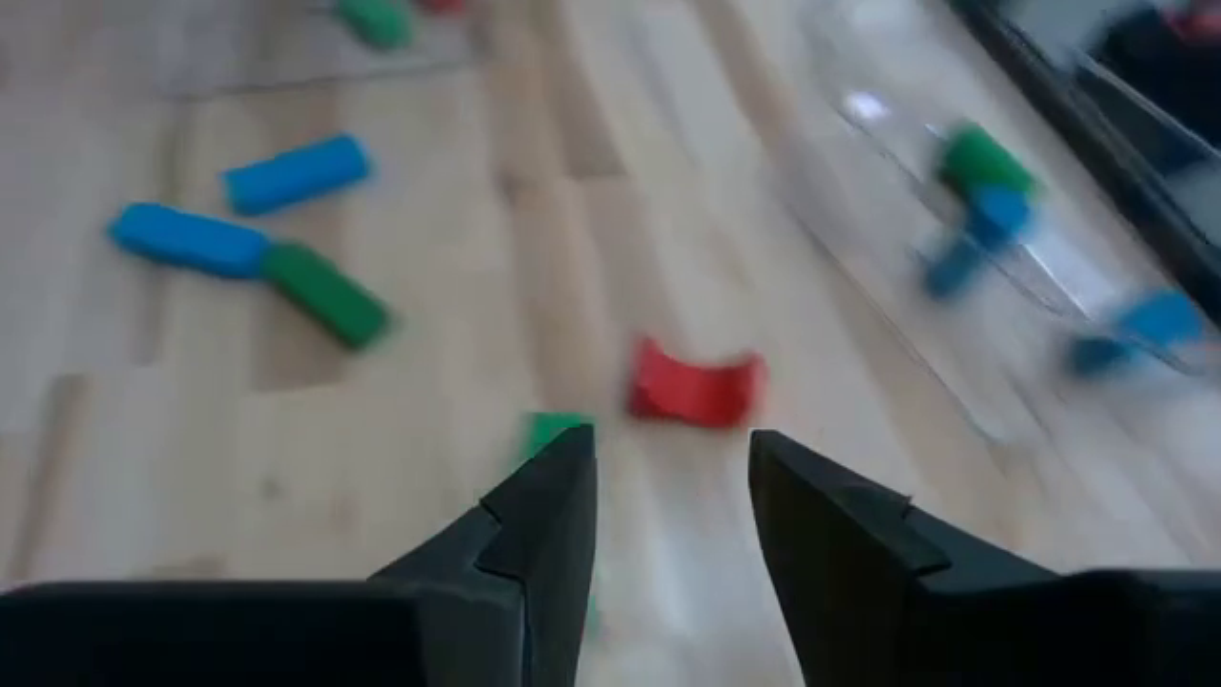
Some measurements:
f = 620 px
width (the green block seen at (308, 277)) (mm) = 25
